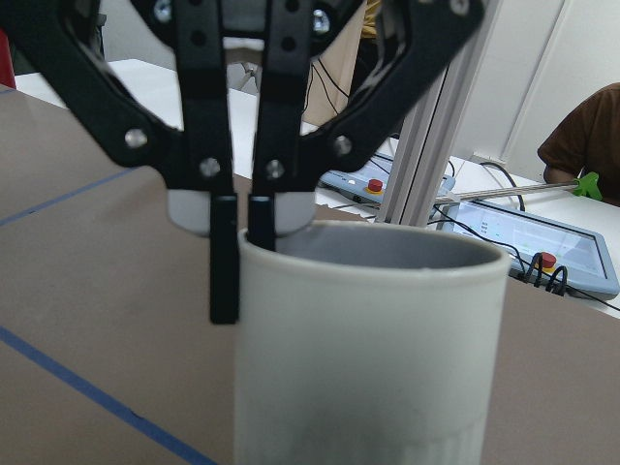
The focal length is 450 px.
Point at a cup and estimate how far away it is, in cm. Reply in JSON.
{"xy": [369, 328], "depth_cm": 10.3}
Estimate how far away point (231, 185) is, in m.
0.114
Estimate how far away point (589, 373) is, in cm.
45.6
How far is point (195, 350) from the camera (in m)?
0.404
